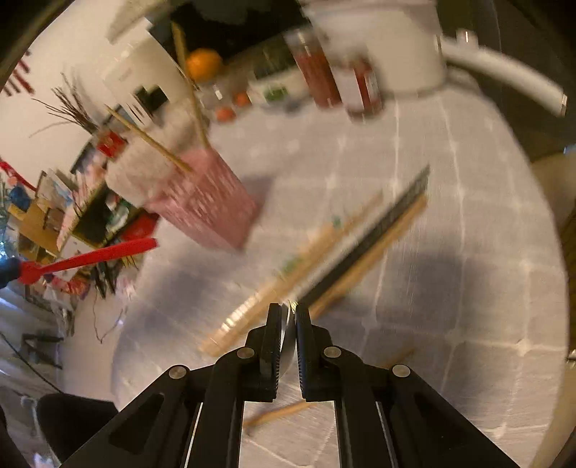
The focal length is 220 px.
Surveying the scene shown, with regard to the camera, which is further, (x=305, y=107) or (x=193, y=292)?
(x=305, y=107)

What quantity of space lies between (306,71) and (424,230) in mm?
289

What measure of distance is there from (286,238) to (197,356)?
0.163 meters

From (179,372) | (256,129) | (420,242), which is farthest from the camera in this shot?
(256,129)

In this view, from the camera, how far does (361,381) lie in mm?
59

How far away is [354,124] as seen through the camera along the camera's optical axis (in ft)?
0.877

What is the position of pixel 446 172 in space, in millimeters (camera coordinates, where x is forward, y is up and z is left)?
(181, 85, -167)

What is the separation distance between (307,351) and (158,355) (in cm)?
26.1

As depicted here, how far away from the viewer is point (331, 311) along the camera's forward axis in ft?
0.584

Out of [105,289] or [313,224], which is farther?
[105,289]

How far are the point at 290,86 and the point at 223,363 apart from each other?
15.84 inches

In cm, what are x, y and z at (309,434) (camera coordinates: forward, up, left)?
(13.4, -14.6, -1.6)

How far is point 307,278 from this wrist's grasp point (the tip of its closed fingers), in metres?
0.075

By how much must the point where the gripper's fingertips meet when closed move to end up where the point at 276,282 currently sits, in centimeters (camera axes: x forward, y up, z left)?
(8.0, 0.9, 1.4)

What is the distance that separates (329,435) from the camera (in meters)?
0.128

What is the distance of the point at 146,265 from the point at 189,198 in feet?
0.785

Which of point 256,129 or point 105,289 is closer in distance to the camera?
point 256,129

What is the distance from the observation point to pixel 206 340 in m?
0.216

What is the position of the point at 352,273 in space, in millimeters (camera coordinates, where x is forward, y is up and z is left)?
(182, -17, -54)

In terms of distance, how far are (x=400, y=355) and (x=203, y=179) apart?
0.728 feet

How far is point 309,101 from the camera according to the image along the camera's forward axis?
1.127 feet

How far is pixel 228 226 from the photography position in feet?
0.744

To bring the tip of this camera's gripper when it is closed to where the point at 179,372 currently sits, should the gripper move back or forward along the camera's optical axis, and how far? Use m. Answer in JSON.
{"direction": "back", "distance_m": 0.066}

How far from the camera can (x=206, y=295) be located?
244mm

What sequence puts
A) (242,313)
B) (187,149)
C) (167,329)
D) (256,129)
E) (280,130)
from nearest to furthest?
(242,313) → (167,329) → (280,130) → (256,129) → (187,149)

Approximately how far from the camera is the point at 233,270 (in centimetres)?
24.2

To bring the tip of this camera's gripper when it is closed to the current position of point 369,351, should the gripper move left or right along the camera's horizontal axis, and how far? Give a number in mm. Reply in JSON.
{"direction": "right", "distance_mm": 60}
